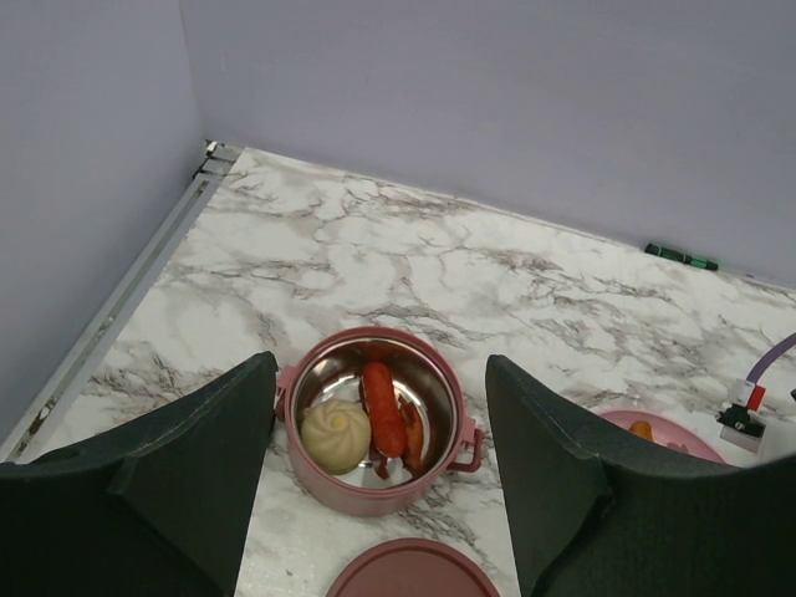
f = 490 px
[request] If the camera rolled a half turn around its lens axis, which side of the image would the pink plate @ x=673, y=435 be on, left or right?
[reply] left
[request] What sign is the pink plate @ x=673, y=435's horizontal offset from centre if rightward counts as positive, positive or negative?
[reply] positive
